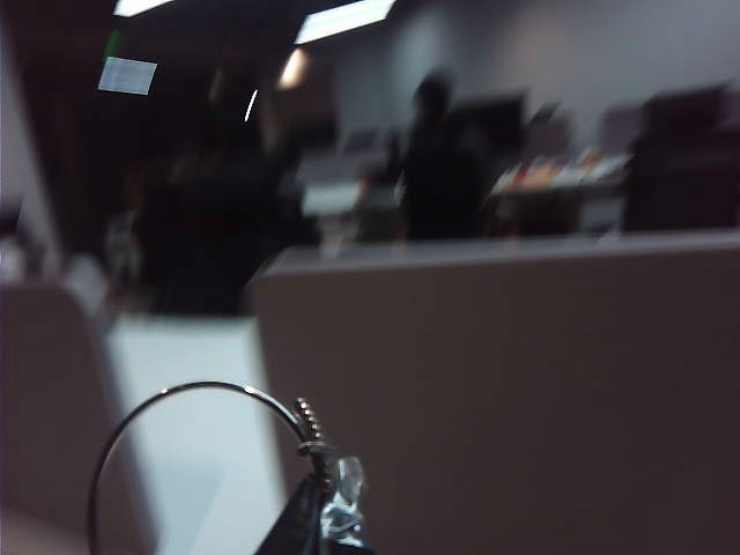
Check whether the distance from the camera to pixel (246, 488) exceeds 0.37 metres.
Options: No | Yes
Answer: Yes
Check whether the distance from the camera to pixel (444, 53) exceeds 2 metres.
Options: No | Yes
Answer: Yes
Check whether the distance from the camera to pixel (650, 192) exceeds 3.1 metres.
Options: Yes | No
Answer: No
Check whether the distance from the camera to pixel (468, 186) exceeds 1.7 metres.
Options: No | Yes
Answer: Yes
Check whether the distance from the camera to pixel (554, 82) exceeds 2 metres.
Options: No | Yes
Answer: Yes
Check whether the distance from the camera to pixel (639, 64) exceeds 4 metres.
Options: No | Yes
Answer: No
